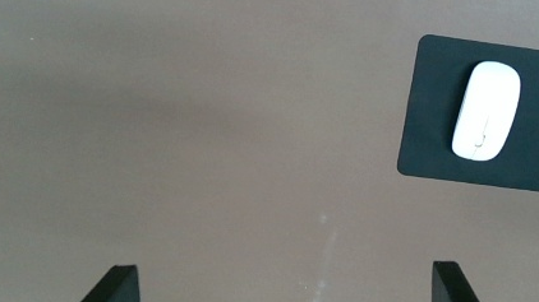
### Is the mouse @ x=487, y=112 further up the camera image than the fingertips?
Yes.

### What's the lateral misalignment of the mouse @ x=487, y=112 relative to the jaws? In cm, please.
Right 19.0 centimeters.

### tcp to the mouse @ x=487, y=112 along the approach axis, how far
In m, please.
0.369 meters.

